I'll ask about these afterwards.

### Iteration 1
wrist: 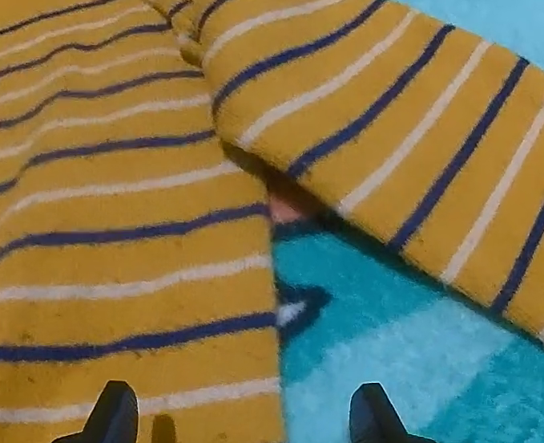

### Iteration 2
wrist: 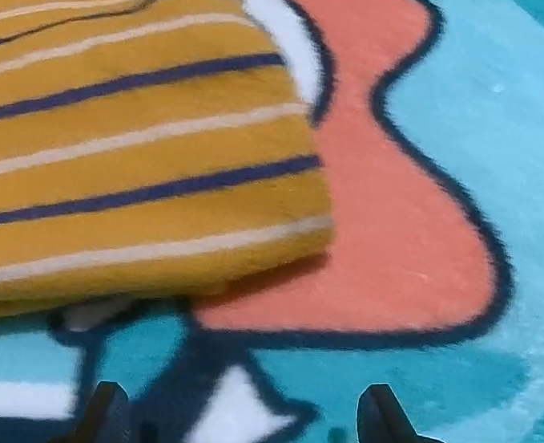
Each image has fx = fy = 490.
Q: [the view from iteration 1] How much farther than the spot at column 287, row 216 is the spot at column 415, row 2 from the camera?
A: 6.1 centimeters more distance.
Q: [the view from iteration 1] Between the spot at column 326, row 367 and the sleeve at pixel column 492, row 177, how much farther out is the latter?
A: Just about 2.7 centimeters.
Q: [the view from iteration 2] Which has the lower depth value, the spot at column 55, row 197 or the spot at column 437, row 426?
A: The nearer one is the spot at column 55, row 197.
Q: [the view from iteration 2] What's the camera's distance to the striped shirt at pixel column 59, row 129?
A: About 15.8 centimeters.
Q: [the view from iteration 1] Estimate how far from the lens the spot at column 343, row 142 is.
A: That's 18.0 centimeters.
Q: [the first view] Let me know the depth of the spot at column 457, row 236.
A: The spot at column 457, row 236 sits about 16.6 centimeters away.
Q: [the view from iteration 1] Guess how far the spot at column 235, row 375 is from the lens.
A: Approximately 14.4 centimeters.
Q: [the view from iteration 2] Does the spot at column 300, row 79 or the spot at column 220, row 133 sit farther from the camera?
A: I'd go with the spot at column 300, row 79.
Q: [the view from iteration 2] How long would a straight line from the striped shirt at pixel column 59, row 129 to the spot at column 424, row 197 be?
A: approx 16.1 centimeters
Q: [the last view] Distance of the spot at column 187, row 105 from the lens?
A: Somewhere near 16.3 centimeters.
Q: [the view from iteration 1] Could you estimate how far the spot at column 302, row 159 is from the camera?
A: The camera is 16.5 centimeters from the spot at column 302, row 159.
